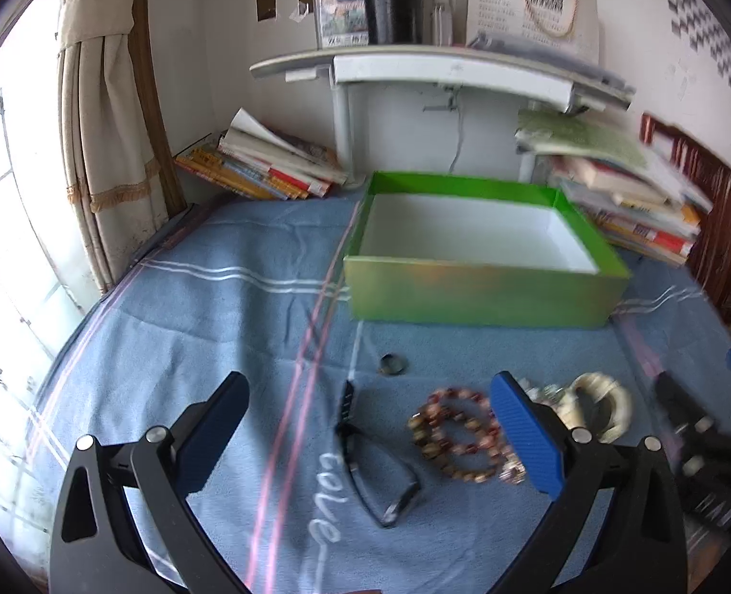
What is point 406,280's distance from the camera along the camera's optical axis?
9.24 inches

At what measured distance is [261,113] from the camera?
50.3cm

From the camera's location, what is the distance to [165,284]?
0.34m

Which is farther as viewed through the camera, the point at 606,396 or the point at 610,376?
the point at 610,376

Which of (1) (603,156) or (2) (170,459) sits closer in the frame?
(2) (170,459)

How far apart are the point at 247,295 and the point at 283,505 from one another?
0.22m

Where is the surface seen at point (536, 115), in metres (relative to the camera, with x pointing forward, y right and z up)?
(0.337, 0.267, 0.282)

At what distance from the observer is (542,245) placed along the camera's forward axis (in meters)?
0.36

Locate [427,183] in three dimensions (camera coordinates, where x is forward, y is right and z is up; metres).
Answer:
(0.369, 0.084, 0.153)

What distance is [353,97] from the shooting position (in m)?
0.47

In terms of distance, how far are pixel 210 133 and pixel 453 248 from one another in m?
0.56

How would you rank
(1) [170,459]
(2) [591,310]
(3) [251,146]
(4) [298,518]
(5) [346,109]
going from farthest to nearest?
(5) [346,109] → (3) [251,146] → (2) [591,310] → (4) [298,518] → (1) [170,459]

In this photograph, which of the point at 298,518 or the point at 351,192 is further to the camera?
the point at 351,192

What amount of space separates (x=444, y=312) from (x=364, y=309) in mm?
72

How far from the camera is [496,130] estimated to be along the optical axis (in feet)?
1.55

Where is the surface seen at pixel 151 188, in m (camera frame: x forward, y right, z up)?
(0.360, -0.349, 0.174)

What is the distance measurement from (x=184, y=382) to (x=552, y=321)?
35.5 cm

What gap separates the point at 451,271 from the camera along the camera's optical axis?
222mm

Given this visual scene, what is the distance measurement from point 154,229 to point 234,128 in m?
0.22

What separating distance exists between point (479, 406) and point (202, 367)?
9.69 inches

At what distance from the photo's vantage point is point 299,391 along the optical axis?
0.738ft

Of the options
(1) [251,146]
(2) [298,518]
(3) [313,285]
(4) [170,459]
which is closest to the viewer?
(4) [170,459]

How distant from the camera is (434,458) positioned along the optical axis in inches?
6.96
